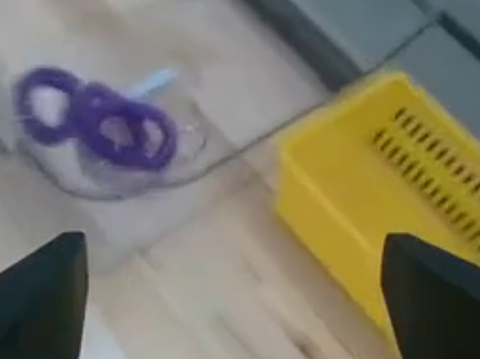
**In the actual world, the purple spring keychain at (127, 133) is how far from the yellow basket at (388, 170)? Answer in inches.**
Close to 7 in.

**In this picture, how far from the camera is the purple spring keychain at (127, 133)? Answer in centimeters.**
Estimated at 36 cm.

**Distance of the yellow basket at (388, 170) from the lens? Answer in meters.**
Maybe 0.40 m.

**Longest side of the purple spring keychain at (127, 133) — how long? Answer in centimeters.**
I'd guess 10 cm.

